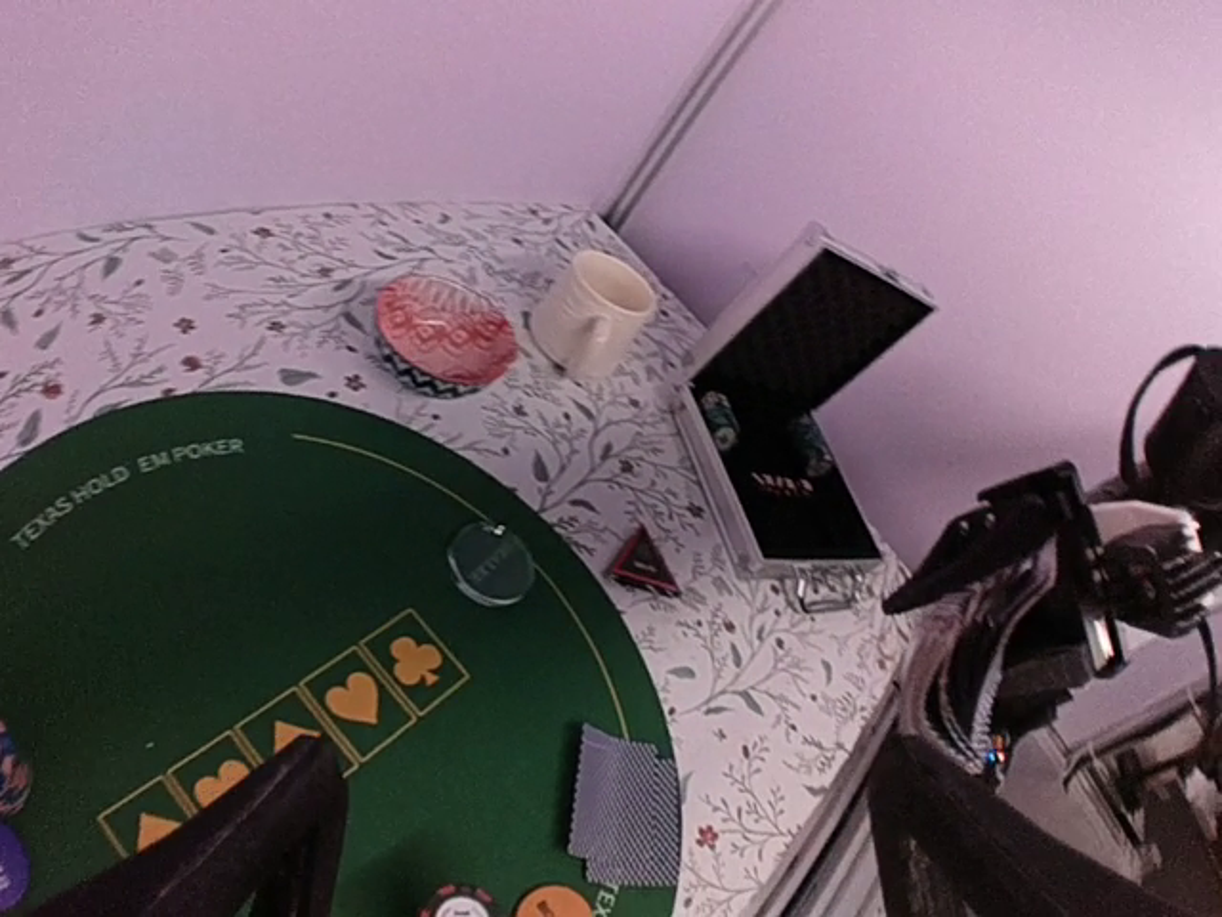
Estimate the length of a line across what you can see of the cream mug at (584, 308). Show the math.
Physical span ≈ 8.7 cm
Edges: (555, 285), (628, 343)
Span in the image = √((628 − 555)² + (343 − 285)²) = 93 px
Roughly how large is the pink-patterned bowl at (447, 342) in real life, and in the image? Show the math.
Physical span ≈ 10.9 cm
Edges: (379, 336), (514, 336)
Span in the image = 514 − 379 = 135 px
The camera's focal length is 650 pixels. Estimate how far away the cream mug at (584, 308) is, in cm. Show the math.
Distance from the camera = focal length × physical span / span in the image = 650 × 8.7 / 93 = 60.8 cm
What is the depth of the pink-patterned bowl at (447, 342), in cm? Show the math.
Distance from the camera = focal length × physical span / span in the image = 650 × 10.9 / 135 = 52.5 cm
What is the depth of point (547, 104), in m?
0.667
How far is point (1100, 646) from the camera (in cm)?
21.4
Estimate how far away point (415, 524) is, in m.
0.420
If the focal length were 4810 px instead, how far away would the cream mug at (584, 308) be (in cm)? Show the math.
Distance from the camera = focal length × physical span / span in the image = 4810 × 8.7 / 93 = 450.0 cm
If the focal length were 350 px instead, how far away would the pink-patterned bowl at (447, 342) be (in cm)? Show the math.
Distance from the camera = focal length × physical span / span in the image = 350 × 10.9 / 135 = 28.3 cm
